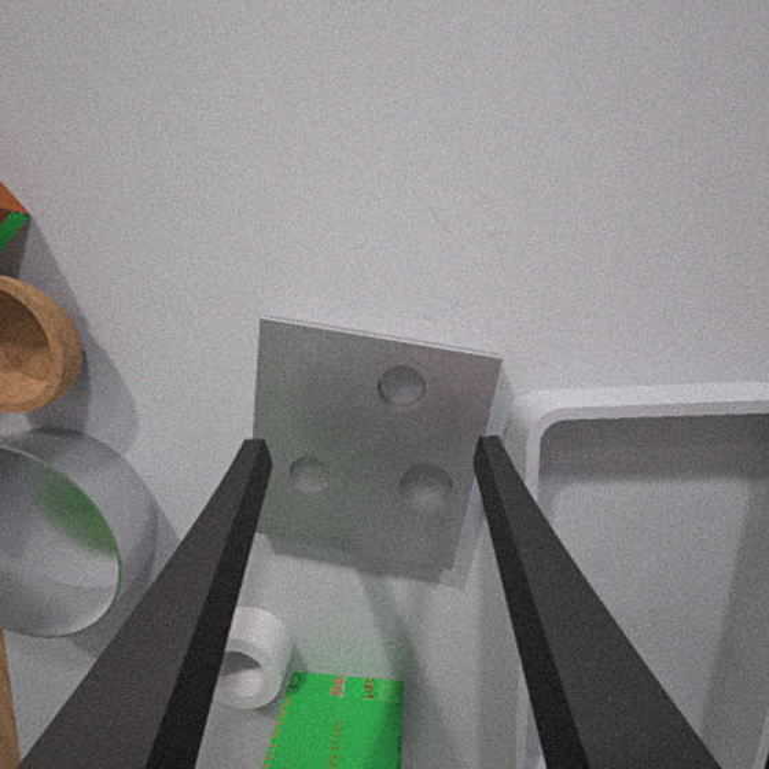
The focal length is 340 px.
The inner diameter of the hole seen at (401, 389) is 2.1 centimetres.
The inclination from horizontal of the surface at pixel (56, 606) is 81°.
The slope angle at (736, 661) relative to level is 89°.
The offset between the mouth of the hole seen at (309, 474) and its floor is 0.4 centimetres.
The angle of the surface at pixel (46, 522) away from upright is 90°.
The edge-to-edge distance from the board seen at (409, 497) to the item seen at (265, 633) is 6.0 centimetres.
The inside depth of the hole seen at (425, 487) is 0.8 centimetres.
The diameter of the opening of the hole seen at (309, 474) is 1.9 centimetres.
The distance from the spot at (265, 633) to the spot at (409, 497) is 11.3 centimetres.
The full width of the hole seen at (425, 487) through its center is 2.5 centimetres.
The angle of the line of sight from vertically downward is 15°.
